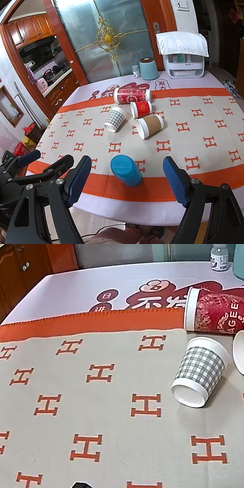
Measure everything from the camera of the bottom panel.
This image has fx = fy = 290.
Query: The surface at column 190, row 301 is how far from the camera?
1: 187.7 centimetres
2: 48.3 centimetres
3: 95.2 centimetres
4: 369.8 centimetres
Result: 2: 48.3 centimetres
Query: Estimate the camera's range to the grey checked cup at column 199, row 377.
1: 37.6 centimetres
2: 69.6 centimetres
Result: 1: 37.6 centimetres
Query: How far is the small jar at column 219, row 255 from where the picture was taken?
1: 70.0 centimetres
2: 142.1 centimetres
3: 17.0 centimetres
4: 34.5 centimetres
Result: 1: 70.0 centimetres
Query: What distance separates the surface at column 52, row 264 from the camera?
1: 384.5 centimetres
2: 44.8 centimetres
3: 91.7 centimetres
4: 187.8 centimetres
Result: 3: 91.7 centimetres
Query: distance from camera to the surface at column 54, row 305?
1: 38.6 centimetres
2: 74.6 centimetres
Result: 2: 74.6 centimetres
